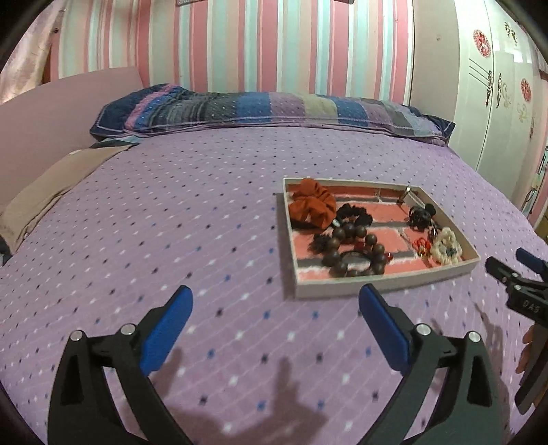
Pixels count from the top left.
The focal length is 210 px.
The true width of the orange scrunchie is 78 mm.
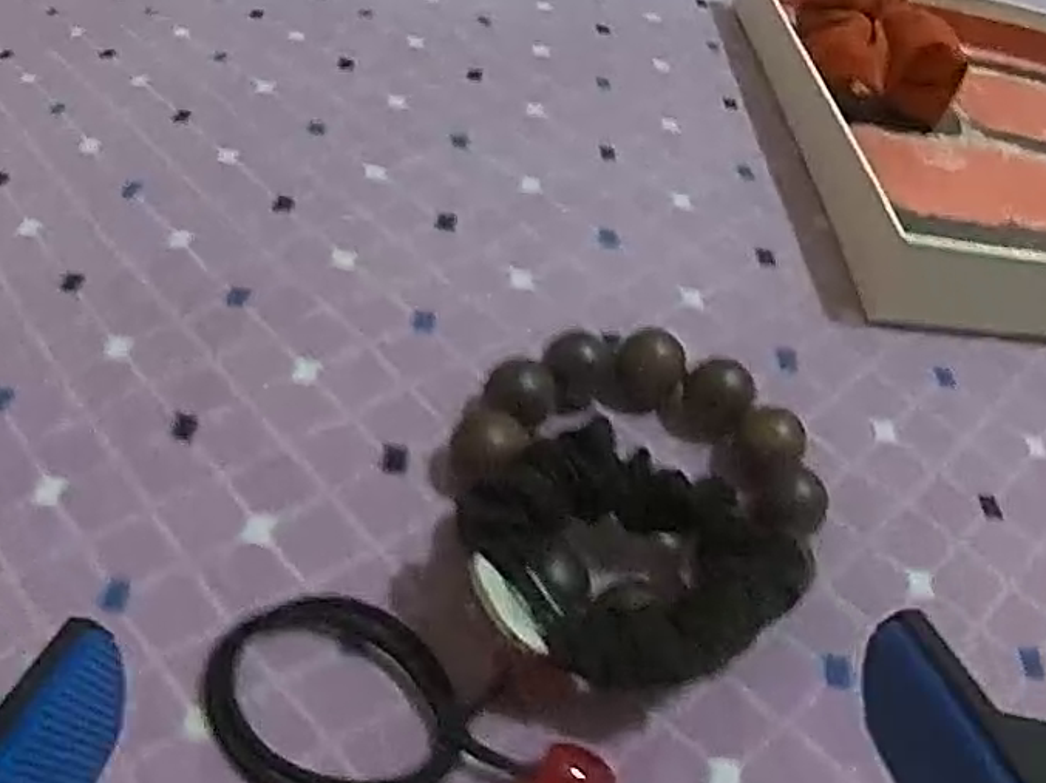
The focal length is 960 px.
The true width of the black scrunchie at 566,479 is 62 mm.
